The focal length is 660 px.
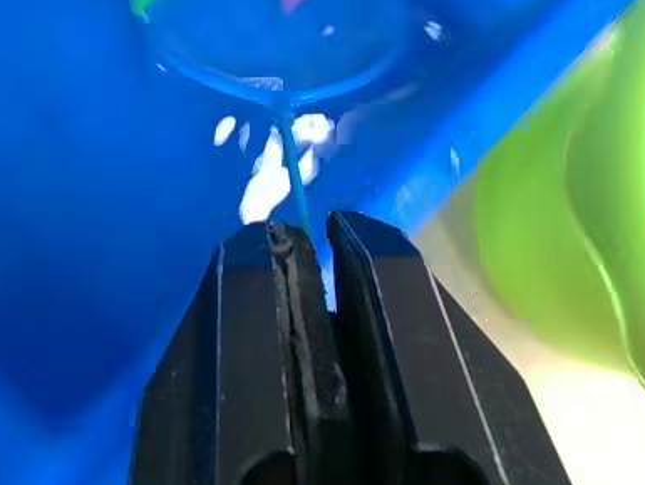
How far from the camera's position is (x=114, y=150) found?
0.169 m

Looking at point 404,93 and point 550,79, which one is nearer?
point 550,79

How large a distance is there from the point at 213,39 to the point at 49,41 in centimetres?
4.5

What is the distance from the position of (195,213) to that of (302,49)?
57 mm

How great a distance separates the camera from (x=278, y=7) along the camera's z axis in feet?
0.607

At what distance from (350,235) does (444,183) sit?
0.048 metres

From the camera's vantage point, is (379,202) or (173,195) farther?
(173,195)

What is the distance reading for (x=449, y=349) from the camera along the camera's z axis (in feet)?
0.221

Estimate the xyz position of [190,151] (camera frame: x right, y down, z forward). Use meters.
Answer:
(-0.035, -0.024, 0.173)

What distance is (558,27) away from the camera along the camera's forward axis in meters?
0.138

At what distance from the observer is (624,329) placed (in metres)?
0.128

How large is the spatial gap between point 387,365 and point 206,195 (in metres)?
0.117

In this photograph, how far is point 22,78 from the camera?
169 millimetres

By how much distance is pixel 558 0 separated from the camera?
15.5 cm

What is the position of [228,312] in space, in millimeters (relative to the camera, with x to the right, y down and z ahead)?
(-10, 7, 68)

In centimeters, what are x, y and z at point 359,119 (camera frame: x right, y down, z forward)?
(1.0, -3.5, 18.6)

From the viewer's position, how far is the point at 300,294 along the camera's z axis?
0.248 feet

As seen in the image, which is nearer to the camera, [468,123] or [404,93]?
[468,123]

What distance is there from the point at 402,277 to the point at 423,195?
5.3 cm

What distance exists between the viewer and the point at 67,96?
0.170 meters
